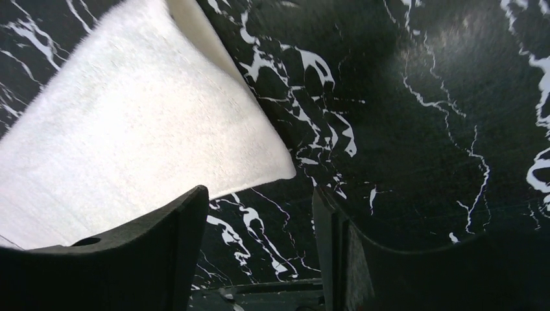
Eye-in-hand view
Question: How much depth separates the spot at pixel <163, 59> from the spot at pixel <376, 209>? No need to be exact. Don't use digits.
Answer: thirty-seven millimetres

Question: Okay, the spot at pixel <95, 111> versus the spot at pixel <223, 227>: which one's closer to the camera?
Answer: the spot at pixel <95, 111>

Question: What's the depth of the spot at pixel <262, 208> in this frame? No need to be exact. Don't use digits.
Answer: two hundred fifty-one millimetres

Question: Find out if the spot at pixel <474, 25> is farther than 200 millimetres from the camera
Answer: no

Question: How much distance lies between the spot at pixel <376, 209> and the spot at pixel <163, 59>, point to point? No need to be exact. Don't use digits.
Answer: one hundred eighty-five millimetres

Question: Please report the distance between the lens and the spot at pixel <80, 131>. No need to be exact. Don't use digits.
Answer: two hundred forty-six millimetres

